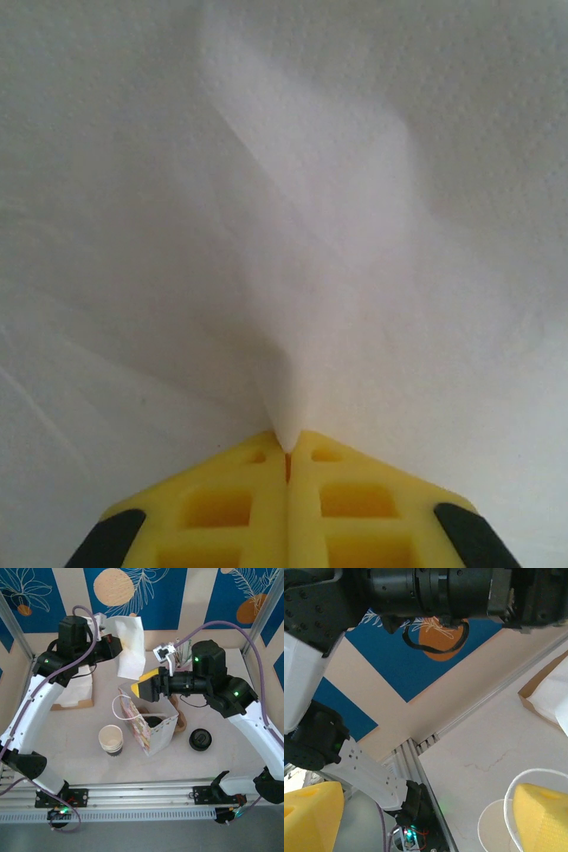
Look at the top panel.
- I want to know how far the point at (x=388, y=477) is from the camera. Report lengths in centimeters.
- That's 7.1 cm.
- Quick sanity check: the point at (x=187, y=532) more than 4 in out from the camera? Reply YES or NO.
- NO
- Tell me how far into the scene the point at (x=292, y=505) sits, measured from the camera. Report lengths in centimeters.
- The depth is 6.3 cm.
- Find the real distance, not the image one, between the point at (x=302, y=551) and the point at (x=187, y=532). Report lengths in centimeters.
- Estimated: 1.5 cm.
